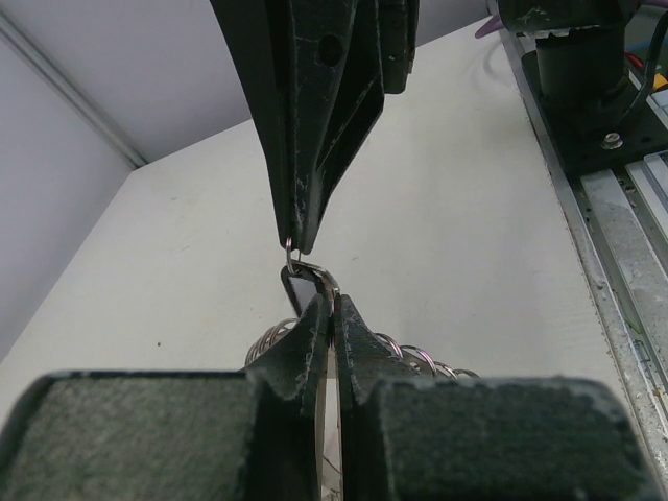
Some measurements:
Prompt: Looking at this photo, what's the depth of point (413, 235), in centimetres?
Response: 35.3 centimetres

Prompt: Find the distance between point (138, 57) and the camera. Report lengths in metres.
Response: 0.700 metres

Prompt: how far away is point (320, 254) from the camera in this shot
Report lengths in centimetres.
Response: 39.3 centimetres

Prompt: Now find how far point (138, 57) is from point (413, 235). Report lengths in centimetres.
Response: 62.5 centimetres

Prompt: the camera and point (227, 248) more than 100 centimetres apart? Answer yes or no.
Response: no

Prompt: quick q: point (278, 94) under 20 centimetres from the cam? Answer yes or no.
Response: yes

